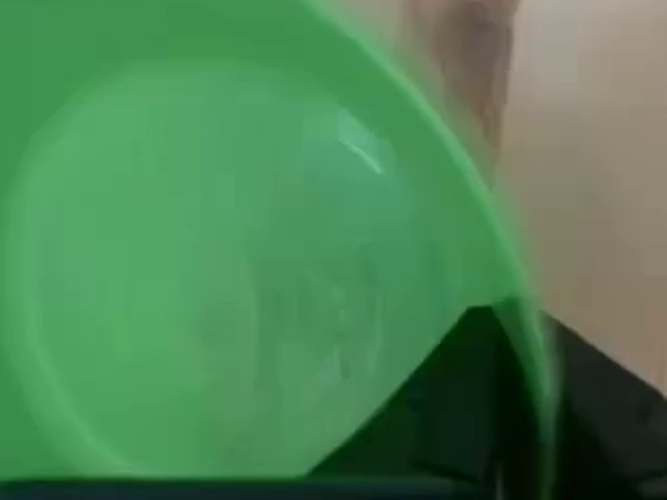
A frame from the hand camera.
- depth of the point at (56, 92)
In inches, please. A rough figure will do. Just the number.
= 5
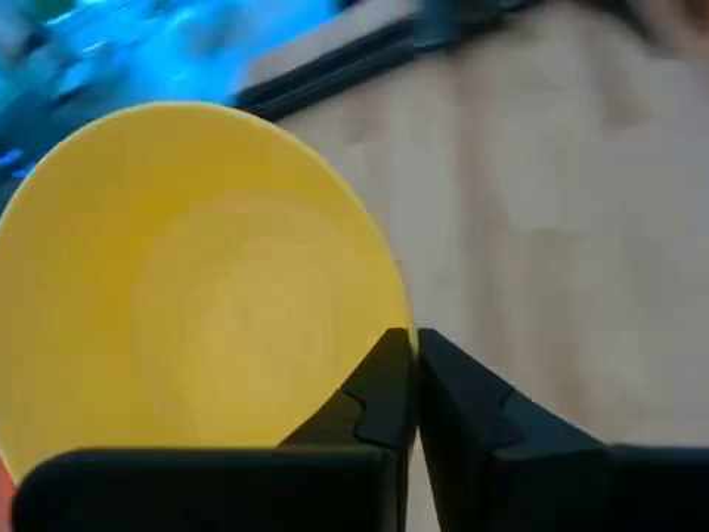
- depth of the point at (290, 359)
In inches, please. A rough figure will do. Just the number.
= 6
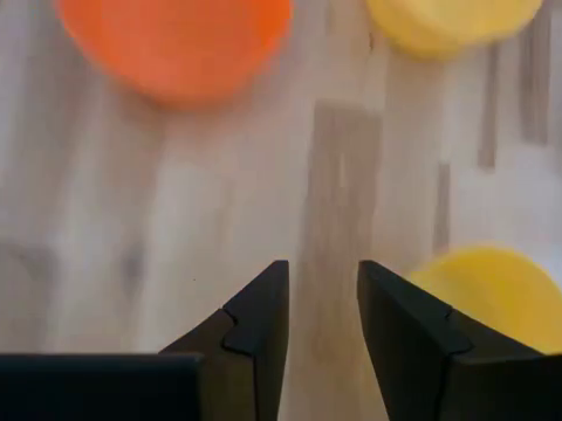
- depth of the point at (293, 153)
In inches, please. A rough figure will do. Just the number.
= 10
